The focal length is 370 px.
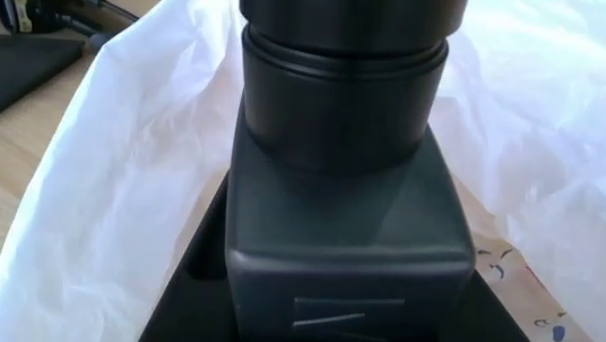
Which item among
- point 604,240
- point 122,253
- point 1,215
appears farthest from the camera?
point 1,215

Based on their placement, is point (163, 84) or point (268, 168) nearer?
point (268, 168)

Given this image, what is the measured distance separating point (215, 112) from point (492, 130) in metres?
0.125

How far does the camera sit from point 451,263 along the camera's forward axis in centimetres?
5.6

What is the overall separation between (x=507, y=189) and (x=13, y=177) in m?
0.308

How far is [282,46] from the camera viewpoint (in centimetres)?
5.7

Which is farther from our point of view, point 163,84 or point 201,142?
point 201,142

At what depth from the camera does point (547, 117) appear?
151 mm

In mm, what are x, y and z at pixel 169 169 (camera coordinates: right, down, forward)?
(-60, -1, 161)

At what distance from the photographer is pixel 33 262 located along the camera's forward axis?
0.096 meters

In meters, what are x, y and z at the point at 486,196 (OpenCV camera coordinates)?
(0.088, 0.012, 0.179)

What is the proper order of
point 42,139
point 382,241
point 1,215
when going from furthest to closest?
point 42,139, point 1,215, point 382,241

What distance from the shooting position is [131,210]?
13.9 cm

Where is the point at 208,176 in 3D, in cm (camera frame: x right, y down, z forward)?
(-5.1, 0.3, 19.5)

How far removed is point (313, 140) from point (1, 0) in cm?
53.5

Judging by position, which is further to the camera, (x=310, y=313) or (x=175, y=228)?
(x=175, y=228)

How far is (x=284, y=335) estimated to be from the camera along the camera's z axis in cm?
6.4

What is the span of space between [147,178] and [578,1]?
171mm

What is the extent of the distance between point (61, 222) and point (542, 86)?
177mm

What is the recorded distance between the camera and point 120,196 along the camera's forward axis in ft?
0.433

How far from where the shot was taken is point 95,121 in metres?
0.117

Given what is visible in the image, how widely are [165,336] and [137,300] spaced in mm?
92

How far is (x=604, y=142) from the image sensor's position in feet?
0.481
